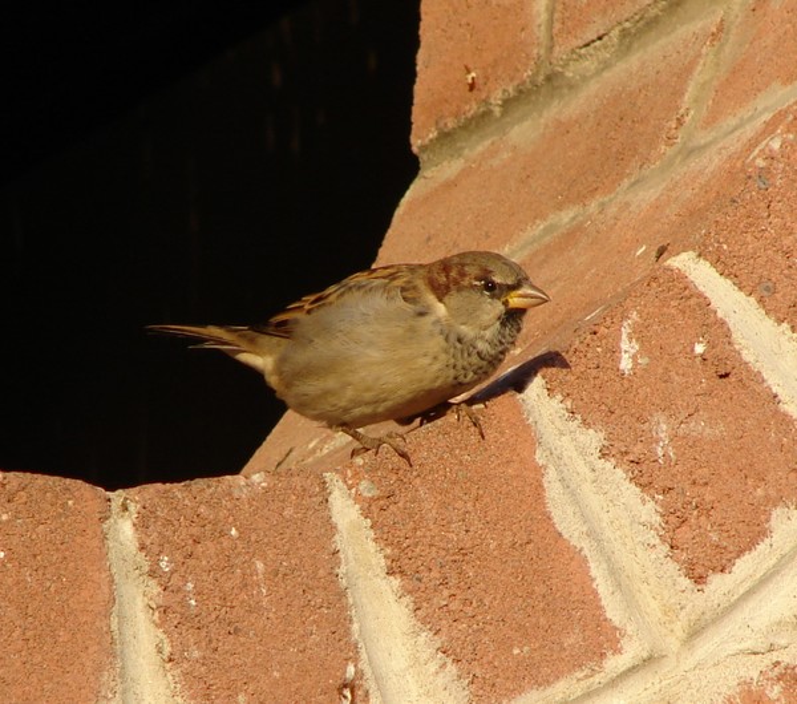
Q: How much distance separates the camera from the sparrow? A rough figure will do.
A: 3 ft
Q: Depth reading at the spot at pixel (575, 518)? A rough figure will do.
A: 2 ft
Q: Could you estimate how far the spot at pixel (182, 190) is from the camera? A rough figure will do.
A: 4 ft
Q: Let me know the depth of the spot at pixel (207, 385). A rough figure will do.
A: 4 ft
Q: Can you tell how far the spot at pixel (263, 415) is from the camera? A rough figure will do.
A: 4 ft
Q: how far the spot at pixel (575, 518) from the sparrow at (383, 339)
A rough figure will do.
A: 1 ft
